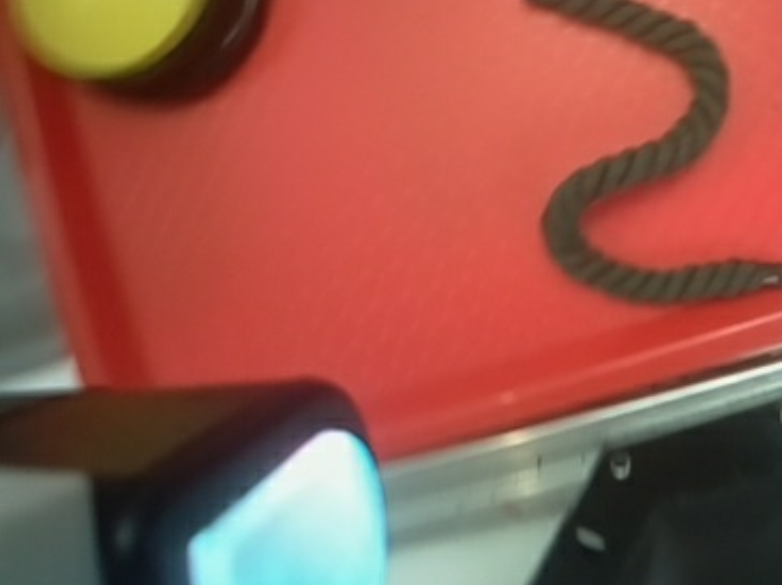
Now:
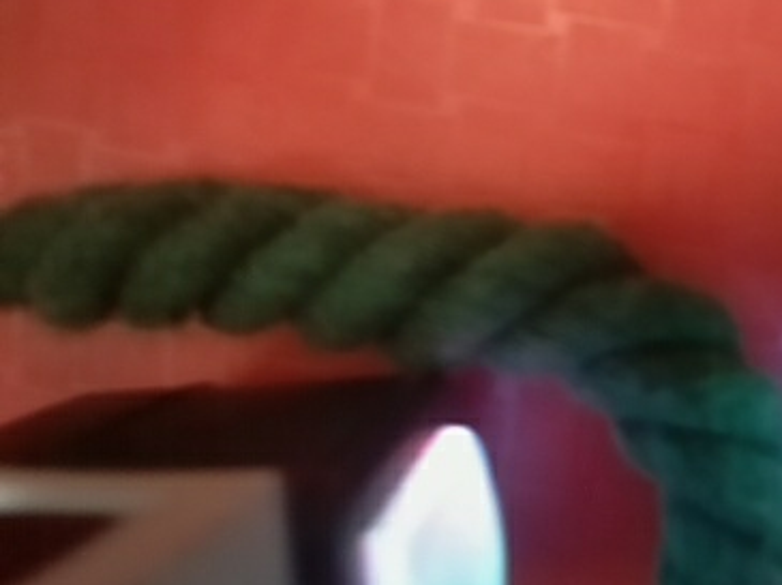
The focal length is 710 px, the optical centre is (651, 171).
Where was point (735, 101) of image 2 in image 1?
[738, 7]
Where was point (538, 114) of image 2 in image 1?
out of view
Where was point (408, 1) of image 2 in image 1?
out of view
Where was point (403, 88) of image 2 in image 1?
out of view
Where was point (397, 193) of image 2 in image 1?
out of view
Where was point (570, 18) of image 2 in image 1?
out of view
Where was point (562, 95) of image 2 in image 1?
out of view
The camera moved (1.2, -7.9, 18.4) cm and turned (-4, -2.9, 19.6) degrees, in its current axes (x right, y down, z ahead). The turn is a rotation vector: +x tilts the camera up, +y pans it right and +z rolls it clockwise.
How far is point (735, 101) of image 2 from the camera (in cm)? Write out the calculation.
Same point in image 1: (738, 7)
Lens distortion: small
Without the rotation = (738, 7) rotated by (4, 2.9, -19.6) degrees = (706, -73)
Shift in y = -73 − 101 = -174 px
Pixels from centre = -73 − 171 = -244 px
Depth = (focal length × move down − pixels from centre × move ahead) ÷ shift = (710 × (-7.9) − (-244) × 18.4) ÷ (-174) = (-5609 − (-4489.6)) ÷ (-174) = -1119.4 ÷ (-174) = 6.4 cm
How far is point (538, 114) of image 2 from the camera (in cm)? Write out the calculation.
Same point in image 1: out of view, so can't triangulate
Depth ≈ 6.2 cm
